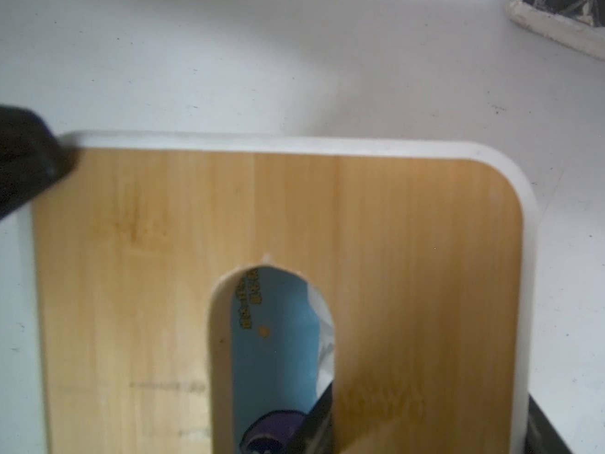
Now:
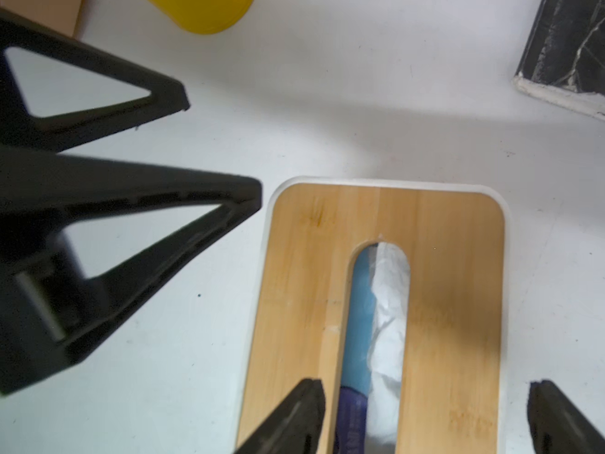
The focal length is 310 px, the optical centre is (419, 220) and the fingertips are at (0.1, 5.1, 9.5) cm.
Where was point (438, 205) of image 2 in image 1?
[382, 190]
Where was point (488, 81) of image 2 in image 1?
[474, 5]
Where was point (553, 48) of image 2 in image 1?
out of view
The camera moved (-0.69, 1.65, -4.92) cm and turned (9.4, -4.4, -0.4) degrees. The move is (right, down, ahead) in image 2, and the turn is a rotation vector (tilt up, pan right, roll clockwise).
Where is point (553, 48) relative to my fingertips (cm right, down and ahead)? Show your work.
Same point in image 1: out of view, so can't triangulate
Depth by eye ≈ 21.5 cm
Right of the camera ≈ 9.3 cm
Down from the camera ≈ -11.1 cm
From the fingertips = (right, down, depth) - fingertips = (9.3, -11.1, 21.5) - (0.1, 5.1, 9.5) = (9.2, -16.2, 12.0) cm
Between the fingers? no
